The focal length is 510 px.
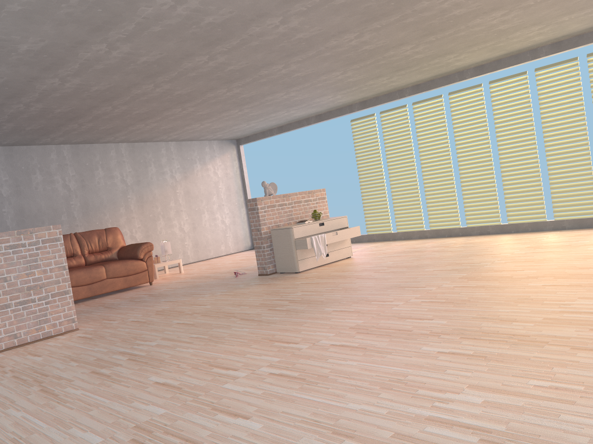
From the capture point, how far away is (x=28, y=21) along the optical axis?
142 inches

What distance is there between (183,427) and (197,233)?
8.32 meters

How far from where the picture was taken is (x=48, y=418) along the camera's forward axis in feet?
8.88

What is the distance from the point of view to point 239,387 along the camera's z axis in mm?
2745

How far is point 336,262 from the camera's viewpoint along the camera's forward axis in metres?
7.20

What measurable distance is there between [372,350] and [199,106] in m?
5.20

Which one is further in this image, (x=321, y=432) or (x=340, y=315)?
(x=340, y=315)

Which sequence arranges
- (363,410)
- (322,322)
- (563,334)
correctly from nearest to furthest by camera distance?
(363,410) < (563,334) < (322,322)

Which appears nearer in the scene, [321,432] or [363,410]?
[321,432]

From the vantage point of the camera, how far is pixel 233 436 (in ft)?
7.07

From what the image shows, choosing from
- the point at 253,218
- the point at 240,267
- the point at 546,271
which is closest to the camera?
the point at 546,271

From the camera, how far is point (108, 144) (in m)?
9.28

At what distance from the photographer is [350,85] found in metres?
7.46

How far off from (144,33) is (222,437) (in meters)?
3.30

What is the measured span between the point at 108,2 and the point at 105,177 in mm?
6122

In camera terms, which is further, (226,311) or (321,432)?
(226,311)

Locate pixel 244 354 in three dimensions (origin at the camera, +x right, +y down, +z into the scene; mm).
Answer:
(-337, 864, 3339)

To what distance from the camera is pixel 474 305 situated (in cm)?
370

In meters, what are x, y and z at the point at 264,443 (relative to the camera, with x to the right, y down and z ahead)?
(-0.13, 0.89, 2.05)

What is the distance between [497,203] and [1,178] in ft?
24.9

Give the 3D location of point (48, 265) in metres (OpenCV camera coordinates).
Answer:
(-2.37, 0.41, 4.91)

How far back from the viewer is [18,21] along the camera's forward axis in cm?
358

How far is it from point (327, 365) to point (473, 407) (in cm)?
96
